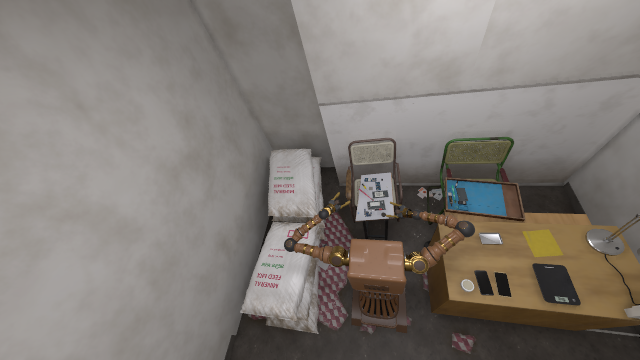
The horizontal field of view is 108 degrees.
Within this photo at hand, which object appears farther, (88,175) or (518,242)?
(518,242)

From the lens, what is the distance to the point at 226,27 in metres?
1.900

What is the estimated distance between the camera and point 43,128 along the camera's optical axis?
1.001 meters

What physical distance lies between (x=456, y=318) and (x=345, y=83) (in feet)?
7.111

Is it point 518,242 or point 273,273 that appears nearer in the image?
point 518,242

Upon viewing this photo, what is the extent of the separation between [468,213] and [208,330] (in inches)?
90.42

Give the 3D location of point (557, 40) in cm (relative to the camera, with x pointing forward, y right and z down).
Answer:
(141.5, 142.4, -83.6)

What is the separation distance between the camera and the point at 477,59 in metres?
1.566

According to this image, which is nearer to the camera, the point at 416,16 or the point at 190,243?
the point at 416,16

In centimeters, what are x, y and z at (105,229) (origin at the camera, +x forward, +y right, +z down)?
(122.3, -111.1, 25.6)

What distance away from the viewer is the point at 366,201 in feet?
6.737

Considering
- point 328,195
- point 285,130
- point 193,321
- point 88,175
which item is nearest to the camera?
point 88,175

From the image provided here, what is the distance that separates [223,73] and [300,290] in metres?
2.026

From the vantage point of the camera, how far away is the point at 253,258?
8.604 ft

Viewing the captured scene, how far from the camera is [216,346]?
203.0cm

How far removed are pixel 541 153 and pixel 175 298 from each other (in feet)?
10.647

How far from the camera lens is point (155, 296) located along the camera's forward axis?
148.9cm

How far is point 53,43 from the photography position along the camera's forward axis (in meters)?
1.034

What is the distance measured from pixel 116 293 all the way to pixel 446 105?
2.501 m

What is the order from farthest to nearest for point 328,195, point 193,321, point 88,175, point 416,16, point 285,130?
point 328,195
point 285,130
point 193,321
point 416,16
point 88,175

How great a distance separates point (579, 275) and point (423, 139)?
1.370m

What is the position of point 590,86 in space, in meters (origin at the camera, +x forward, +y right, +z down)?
(1.608, 1.843, -0.637)

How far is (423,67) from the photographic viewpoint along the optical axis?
65.31 inches
